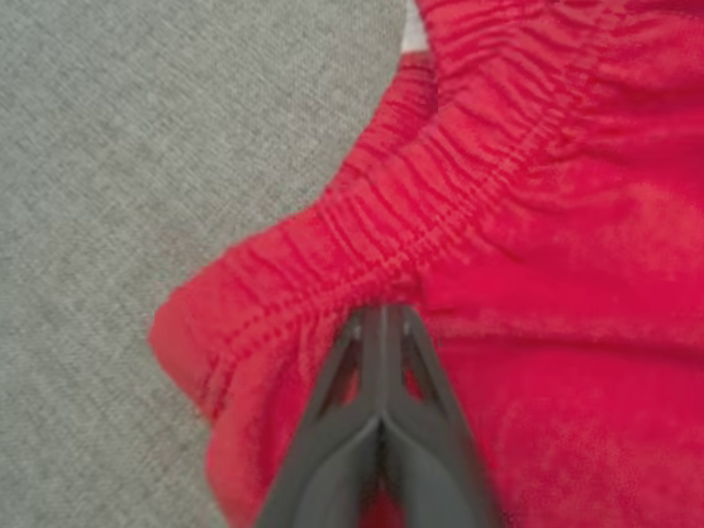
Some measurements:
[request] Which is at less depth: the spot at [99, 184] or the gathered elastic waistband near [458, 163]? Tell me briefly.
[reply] Should be the gathered elastic waistband near [458, 163].
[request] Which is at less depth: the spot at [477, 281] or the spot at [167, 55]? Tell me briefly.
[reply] Should be the spot at [477, 281].
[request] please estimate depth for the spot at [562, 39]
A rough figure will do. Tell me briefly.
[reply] Close to 11 cm.
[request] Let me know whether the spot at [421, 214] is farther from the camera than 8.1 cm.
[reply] Yes.
